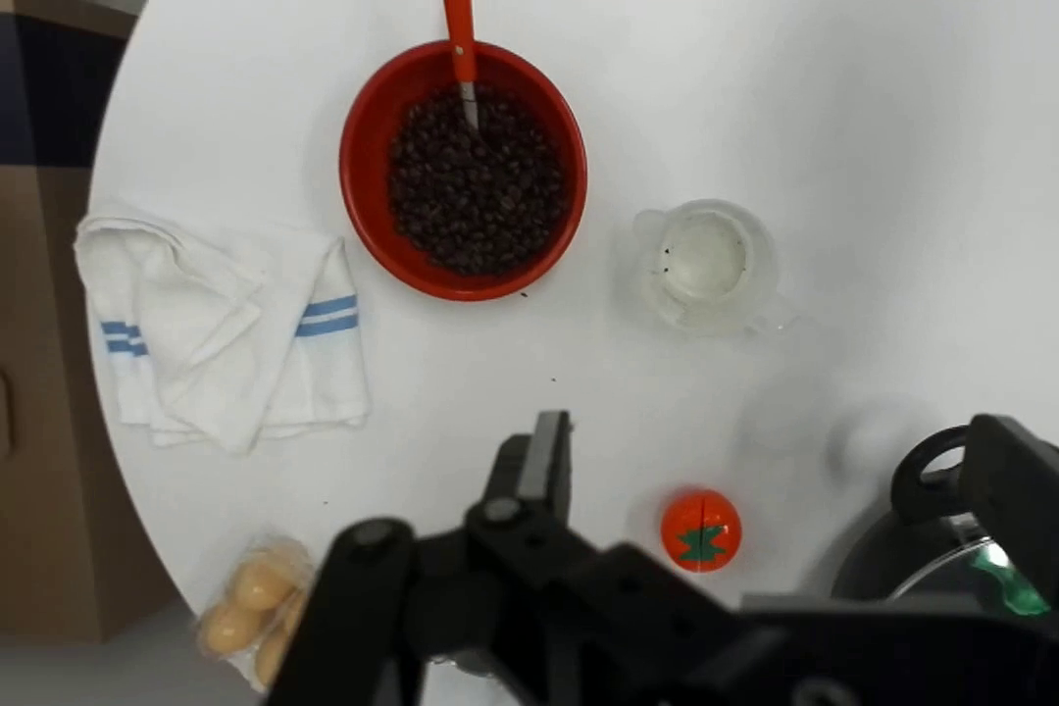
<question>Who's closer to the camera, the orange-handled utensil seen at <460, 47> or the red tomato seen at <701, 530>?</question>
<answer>The orange-handled utensil, by the look of it.</answer>
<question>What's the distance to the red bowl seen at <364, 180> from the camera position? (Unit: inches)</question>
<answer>Around 18.9 in.</answer>
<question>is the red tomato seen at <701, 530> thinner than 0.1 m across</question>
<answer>yes</answer>
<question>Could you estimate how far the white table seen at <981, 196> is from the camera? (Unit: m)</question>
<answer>It's 0.491 m away.</answer>
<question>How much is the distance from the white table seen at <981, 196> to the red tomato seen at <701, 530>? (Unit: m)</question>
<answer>It comes to 0.305 m.</answer>
